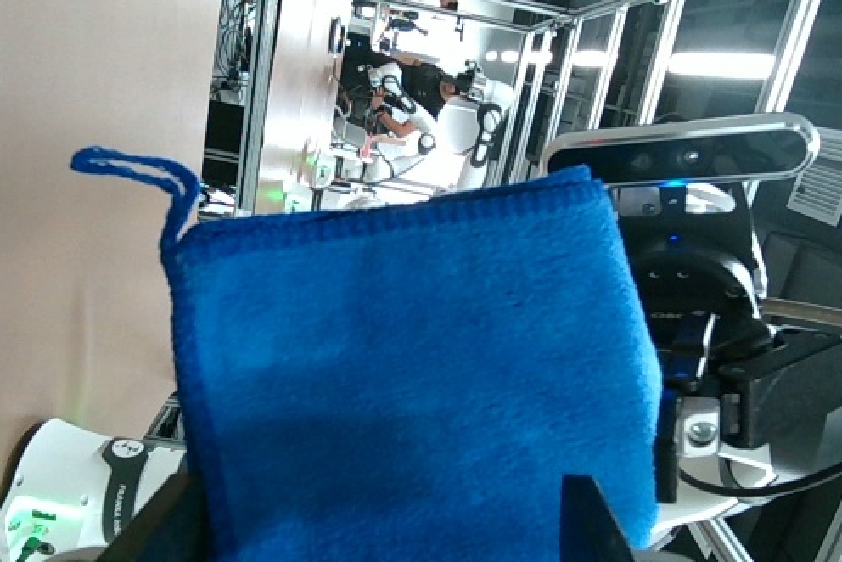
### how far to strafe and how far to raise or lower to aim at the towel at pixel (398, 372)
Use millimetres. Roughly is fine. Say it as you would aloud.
Four millimetres right / thirty-six millimetres up

